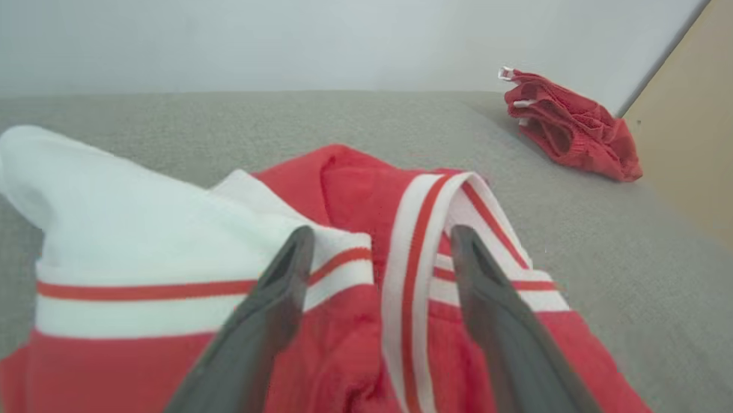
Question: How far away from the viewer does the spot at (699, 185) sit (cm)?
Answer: 94.9 cm

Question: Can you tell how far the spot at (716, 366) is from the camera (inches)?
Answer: 9.5 in

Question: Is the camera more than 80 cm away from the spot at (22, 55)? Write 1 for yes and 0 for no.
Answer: 0

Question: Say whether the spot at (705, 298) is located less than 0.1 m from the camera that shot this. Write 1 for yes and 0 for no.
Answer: 0

